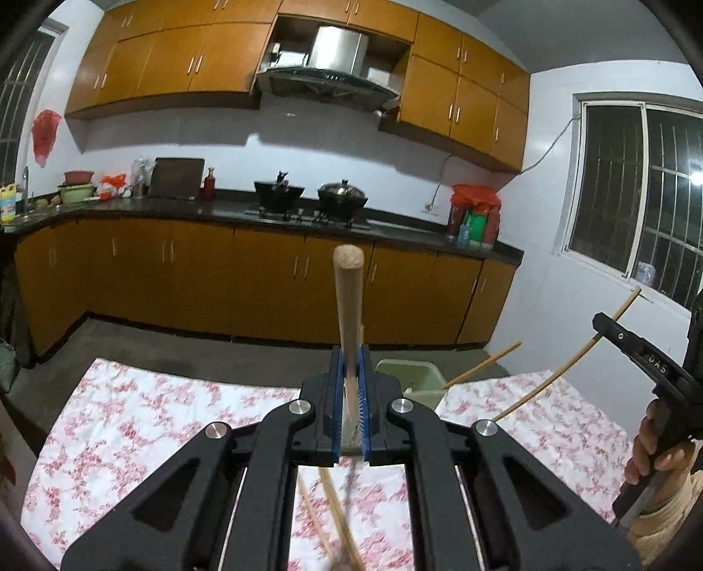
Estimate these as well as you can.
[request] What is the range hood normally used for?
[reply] It draws away smoke, steam and smells from cooking.
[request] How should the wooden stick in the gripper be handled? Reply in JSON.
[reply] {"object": "wooden stick", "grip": "hold it firmly between both jaws", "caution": "keep it steady and move slowly to avoid knocking other things"}
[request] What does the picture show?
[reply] A gripper holds a wooden stick above a table with a floral cloth in a kitchen with wooden cabinets, while a hand at the right holds another black gripper with a stick.
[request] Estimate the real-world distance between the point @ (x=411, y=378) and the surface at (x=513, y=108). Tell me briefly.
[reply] Somewhere around 2.25 m.
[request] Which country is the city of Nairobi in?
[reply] Kenya
